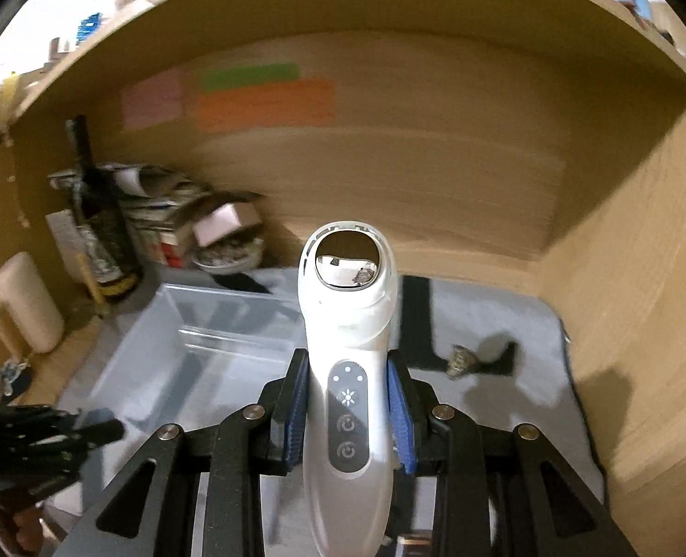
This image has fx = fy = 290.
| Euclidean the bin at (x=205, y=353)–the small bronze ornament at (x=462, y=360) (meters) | 0.271 |
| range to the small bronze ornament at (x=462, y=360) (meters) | 0.257 |
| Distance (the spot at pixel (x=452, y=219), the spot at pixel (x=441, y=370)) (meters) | 0.208 |
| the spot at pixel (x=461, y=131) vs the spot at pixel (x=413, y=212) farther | spot at pixel (x=413, y=212) |
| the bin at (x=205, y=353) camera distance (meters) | 0.281 |
